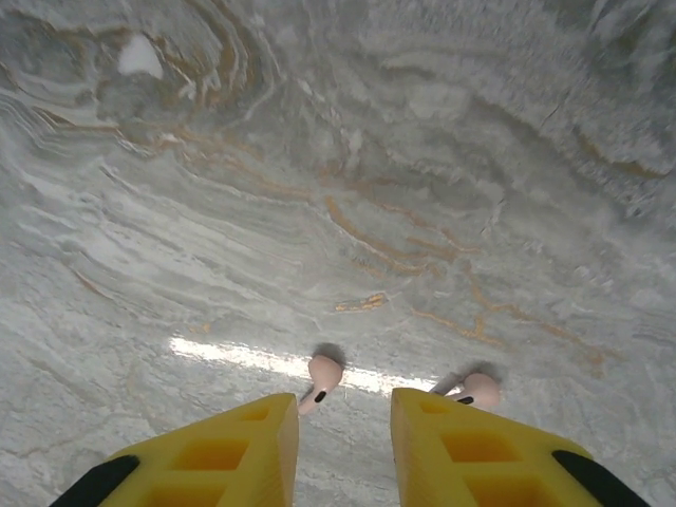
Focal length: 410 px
- Would the tool's pointing direction hit within 0.04 metres of the small pink earbud at pixel x=324, y=370? True or false?
- false
- Tool tip moves 0.1 metres along its heading. Still short of the small pink earbud at pixel x=324, y=370 afterwards? True or false?
- false
